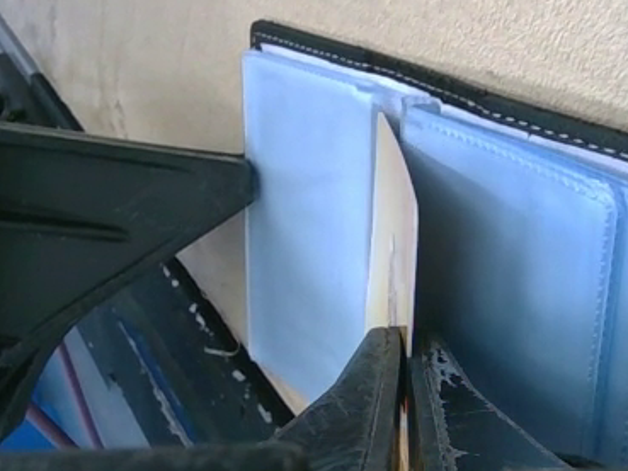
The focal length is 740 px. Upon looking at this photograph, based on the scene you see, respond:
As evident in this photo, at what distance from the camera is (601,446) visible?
12.2 centimetres

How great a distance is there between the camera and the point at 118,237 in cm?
20.6

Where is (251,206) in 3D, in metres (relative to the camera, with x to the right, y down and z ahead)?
(-0.018, -0.009, 0.221)

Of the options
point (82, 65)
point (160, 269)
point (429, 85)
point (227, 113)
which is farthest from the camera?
point (82, 65)

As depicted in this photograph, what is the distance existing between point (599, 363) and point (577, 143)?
0.121ft

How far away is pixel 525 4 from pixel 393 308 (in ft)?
0.212

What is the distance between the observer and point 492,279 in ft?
0.455

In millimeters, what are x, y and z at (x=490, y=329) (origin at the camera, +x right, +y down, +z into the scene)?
(35, 18, 141)

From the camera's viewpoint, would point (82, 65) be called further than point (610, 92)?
Yes

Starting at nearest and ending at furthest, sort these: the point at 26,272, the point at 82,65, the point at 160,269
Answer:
the point at 26,272 → the point at 160,269 → the point at 82,65

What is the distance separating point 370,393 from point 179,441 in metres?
0.248

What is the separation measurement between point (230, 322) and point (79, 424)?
0.926 feet

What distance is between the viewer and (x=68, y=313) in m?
0.209

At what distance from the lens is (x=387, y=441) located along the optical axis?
8.7 cm

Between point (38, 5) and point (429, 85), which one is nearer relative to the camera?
point (429, 85)

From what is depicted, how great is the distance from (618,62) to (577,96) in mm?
10

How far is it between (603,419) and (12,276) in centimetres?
15.3

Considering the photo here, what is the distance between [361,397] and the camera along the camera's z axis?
0.331ft

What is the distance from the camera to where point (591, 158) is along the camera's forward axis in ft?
0.373

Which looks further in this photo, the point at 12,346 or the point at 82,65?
the point at 82,65

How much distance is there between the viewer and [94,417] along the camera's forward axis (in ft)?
1.559

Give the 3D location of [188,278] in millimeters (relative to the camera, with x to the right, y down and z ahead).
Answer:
(-49, 17, 309)

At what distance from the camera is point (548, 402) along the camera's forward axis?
0.131 meters
